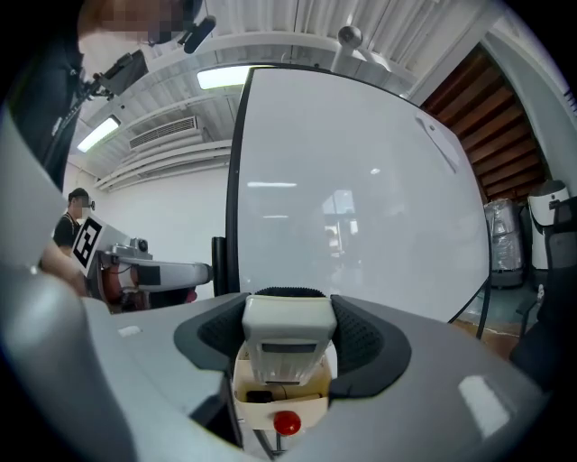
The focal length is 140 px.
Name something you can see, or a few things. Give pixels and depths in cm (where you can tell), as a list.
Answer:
- whiteboard (361,180): 25.0 cm
- cream marker tray (279,401)
- eraser (288,343)

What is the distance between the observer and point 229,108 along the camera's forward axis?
1354 millimetres

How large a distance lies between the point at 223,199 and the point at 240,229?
202.9cm

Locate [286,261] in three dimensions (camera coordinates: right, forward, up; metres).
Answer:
(-0.006, 0.211, -0.051)

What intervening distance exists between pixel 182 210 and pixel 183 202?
0.456 ft

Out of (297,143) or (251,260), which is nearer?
(251,260)

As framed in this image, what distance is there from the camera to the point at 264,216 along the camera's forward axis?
0.714 ft

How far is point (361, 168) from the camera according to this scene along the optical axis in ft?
0.838

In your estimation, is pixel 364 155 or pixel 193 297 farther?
pixel 364 155

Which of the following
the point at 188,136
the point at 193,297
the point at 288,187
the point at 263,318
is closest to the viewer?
the point at 263,318

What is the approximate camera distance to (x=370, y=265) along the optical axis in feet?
0.742

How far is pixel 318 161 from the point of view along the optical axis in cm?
24.6

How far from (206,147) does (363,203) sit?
213.2cm

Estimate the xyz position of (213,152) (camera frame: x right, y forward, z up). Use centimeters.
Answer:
(-112.2, 167.2, 112.0)

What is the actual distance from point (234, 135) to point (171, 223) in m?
2.375

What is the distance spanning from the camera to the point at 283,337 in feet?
0.221

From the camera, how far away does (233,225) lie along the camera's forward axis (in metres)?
0.208

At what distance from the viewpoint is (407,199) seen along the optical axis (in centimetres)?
25.9
